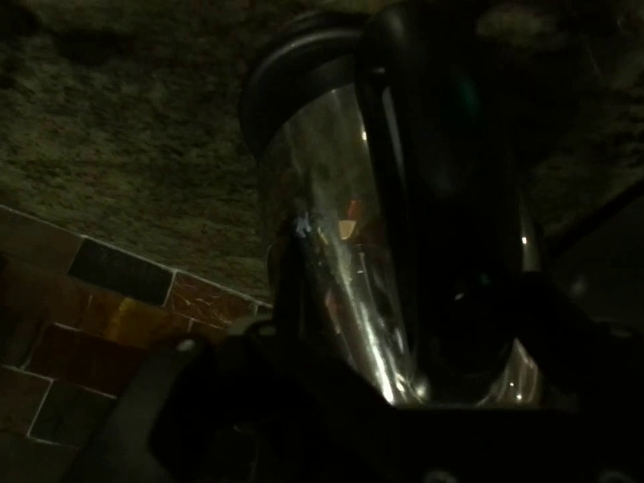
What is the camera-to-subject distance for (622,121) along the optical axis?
33.4 cm

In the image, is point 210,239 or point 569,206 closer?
point 569,206

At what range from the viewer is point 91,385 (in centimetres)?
43.2

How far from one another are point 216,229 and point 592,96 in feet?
1.060

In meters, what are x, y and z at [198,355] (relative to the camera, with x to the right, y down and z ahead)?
(-0.027, 0.025, 0.108)

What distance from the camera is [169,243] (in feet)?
1.618

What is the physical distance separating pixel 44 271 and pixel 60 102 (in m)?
0.174

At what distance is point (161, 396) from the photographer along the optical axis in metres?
0.095

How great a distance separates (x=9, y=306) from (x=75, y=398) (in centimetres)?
10.1

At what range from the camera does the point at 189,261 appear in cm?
51.6

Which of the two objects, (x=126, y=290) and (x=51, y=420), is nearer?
(x=51, y=420)

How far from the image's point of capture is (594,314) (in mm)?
372

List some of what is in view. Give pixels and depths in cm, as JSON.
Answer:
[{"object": "tiled wall", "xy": [29, 241], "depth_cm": 46.4}]

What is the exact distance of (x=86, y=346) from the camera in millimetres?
445

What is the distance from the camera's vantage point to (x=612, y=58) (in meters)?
0.300

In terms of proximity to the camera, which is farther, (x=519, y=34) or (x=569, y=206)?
(x=569, y=206)

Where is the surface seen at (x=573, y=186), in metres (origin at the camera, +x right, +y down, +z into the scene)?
(0.194, -0.043, 0.384)

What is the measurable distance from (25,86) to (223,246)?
0.213m
